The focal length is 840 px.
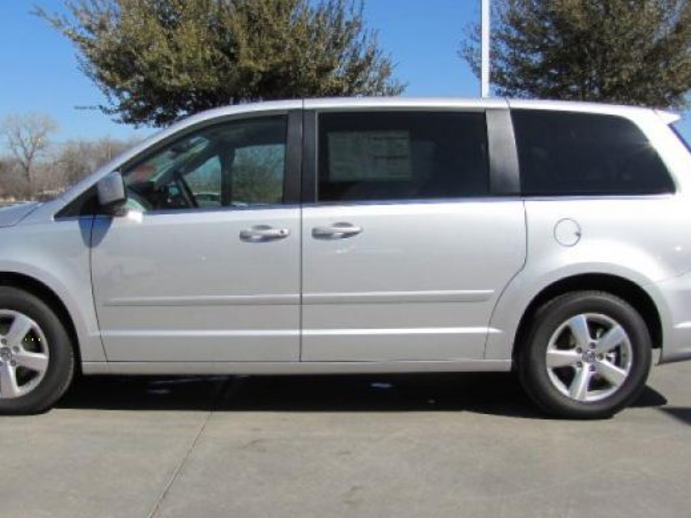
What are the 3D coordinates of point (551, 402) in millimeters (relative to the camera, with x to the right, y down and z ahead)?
(1270, 888, 5260)

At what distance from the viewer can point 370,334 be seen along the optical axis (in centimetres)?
509

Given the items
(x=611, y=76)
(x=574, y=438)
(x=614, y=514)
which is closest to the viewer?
(x=614, y=514)

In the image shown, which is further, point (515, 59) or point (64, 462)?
point (515, 59)

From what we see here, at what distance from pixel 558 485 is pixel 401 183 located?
6.50 feet

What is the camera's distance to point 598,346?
17.2 feet

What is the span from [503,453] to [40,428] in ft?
8.88

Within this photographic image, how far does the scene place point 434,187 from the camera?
5182 millimetres

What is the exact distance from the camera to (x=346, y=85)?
55.6 ft

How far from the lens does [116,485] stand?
13.2 feet

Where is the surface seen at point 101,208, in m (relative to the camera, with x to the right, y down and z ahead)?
(-1.48, -0.31, 5.04)

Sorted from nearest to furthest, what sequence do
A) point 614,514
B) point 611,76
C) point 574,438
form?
point 614,514 → point 574,438 → point 611,76

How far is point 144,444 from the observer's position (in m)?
4.68

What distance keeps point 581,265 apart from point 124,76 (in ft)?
41.4

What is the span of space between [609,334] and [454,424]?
1.09m

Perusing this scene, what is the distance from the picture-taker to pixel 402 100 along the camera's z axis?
210 inches

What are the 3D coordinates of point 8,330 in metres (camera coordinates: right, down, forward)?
(-2.08, 0.44, 5.05)

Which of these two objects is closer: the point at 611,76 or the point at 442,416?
the point at 442,416

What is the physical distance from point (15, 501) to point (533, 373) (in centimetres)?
307

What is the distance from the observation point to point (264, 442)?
475 cm

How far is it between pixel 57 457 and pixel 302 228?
189 cm

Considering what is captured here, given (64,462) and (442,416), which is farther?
(442,416)

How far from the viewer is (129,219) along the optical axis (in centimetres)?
501
